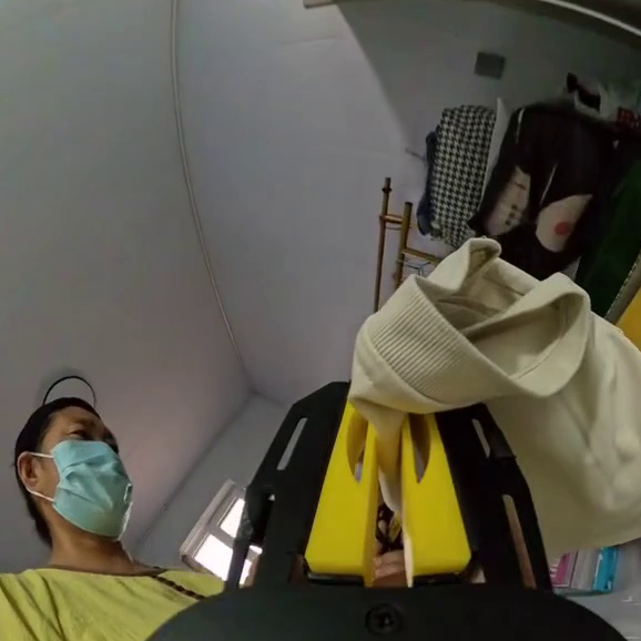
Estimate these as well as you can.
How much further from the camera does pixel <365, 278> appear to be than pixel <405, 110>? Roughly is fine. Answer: The gap is 111 cm.
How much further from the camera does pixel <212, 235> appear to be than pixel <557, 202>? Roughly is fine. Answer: The gap is 281 cm.
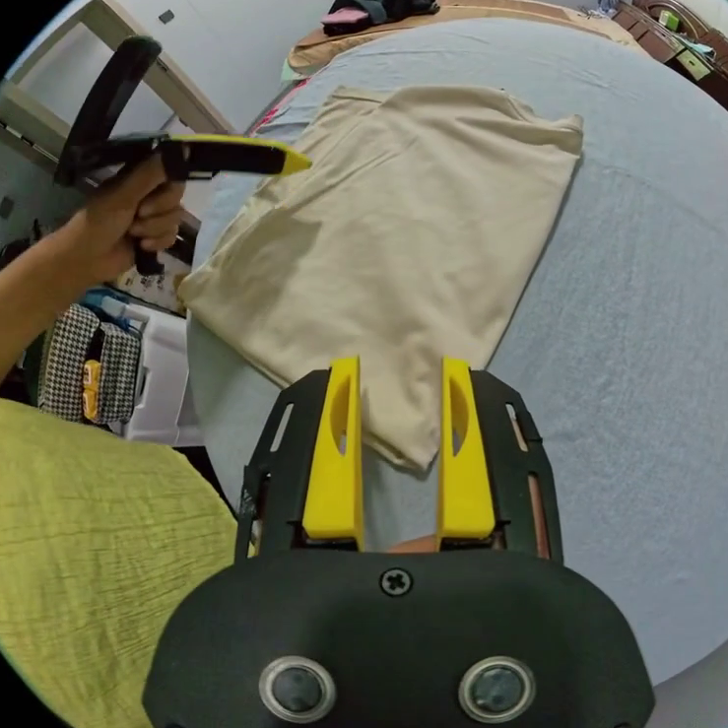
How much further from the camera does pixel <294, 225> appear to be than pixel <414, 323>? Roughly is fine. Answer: The gap is 8 cm.
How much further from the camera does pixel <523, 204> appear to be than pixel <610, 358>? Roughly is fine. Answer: The gap is 4 cm.
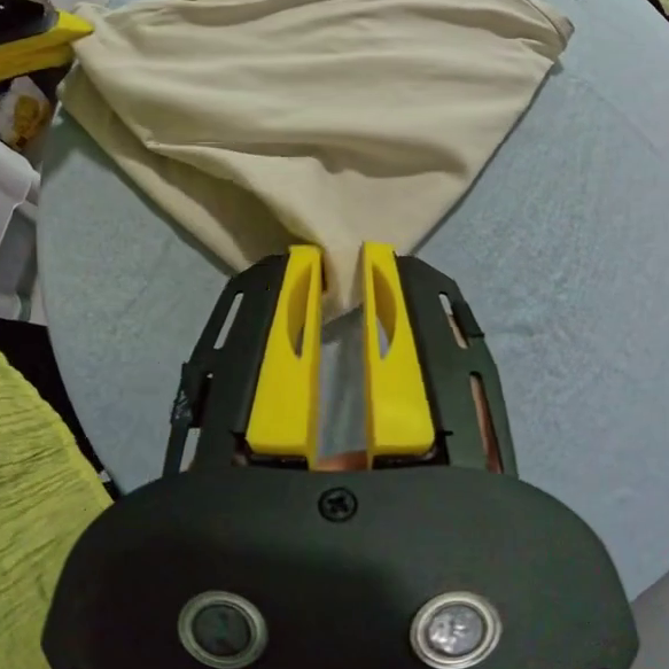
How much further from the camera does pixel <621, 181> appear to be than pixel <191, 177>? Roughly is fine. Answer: The gap is 6 cm.
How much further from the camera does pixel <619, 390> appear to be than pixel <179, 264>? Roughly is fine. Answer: The gap is 5 cm.
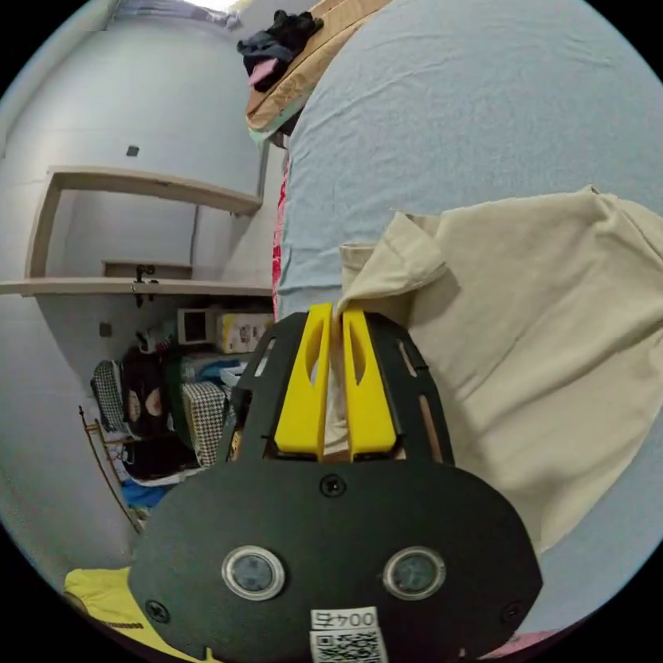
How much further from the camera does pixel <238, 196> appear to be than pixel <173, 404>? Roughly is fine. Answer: The gap is 83 cm.
